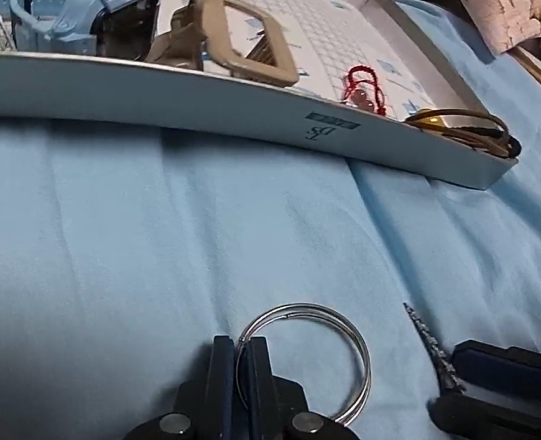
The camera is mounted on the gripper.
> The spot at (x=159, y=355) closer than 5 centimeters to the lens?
No
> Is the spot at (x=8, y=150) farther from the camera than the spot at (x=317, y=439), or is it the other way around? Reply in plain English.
Between the spot at (x=8, y=150) and the spot at (x=317, y=439), the more distant from the lens is the spot at (x=8, y=150).
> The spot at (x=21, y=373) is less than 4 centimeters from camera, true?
No
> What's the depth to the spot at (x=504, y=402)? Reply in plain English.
The spot at (x=504, y=402) lies at roughly 12.0 centimeters from the camera.
